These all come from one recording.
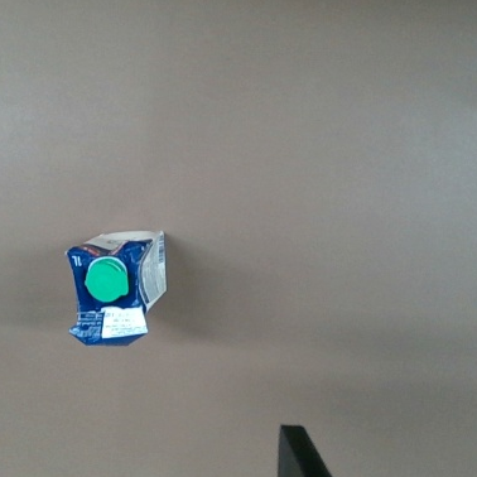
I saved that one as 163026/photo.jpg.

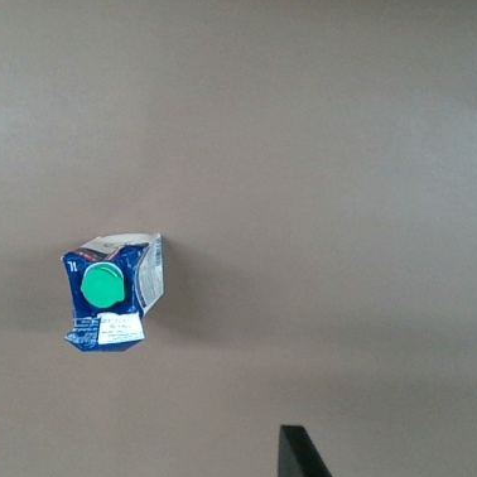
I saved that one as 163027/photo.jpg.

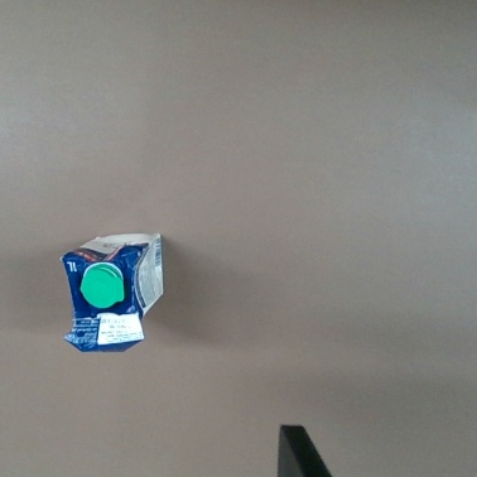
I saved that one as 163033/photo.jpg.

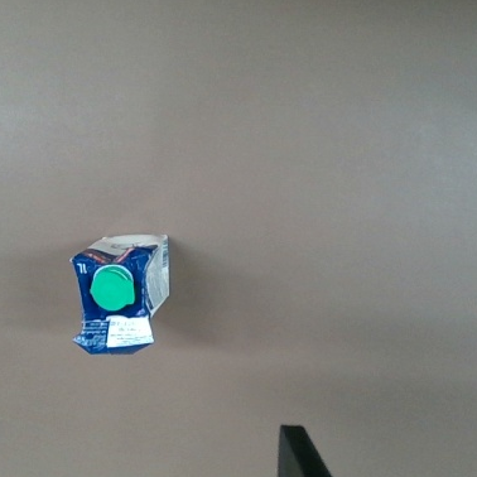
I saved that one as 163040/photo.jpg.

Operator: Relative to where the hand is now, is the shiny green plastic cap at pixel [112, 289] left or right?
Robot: left
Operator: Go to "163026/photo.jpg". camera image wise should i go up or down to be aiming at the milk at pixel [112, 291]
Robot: up
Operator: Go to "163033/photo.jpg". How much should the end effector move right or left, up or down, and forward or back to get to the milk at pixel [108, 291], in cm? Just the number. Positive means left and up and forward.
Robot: (3.4, 1.3, 20.5)
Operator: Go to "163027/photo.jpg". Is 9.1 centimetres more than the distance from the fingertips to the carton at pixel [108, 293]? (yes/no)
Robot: no
